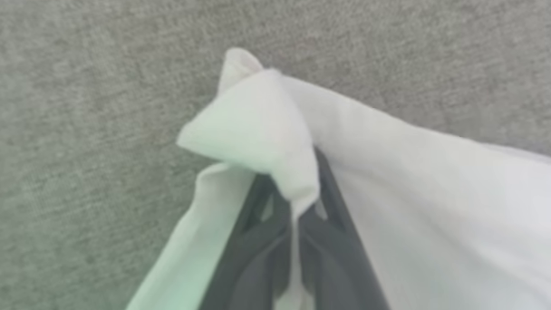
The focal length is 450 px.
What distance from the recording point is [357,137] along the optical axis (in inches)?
3.94

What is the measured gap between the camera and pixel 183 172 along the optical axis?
0.328 ft

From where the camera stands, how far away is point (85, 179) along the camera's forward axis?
0.100 metres

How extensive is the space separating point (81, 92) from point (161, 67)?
0.018 metres

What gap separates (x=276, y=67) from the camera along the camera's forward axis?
0.320 ft

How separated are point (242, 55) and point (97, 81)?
3.1 centimetres

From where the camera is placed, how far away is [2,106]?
9.8 cm

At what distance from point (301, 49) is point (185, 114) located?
29 millimetres

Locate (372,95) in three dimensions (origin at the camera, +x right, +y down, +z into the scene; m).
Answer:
(0.022, -0.014, 0.099)

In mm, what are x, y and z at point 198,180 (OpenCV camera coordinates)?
(-17, 6, 99)

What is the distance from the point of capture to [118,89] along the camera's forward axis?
97 mm

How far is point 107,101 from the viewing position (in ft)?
0.321

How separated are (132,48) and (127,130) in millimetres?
18

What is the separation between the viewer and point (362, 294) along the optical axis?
0.067m

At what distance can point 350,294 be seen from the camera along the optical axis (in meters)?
0.068

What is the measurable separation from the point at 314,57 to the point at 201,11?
2.6 cm

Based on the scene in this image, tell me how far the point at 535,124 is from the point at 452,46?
0.093 ft

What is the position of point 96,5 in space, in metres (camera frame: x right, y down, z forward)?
(-0.038, -0.032, 0.096)
